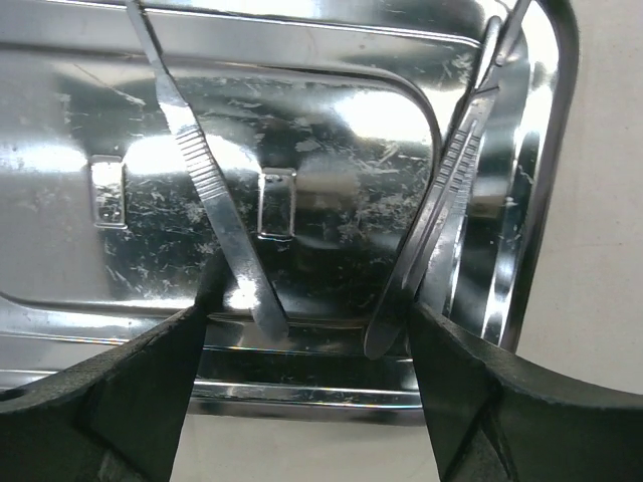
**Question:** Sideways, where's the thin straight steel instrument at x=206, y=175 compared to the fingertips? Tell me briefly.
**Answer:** Looks like 3.3 cm left.

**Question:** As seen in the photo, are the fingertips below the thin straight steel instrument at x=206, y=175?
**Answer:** Yes.

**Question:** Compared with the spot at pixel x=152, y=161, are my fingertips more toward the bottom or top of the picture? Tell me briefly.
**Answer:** The fingertips are closer to the bottom edge than the spot at pixel x=152, y=161.

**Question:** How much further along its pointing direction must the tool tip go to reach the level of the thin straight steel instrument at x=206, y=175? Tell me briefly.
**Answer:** I'd say 2.5 cm.

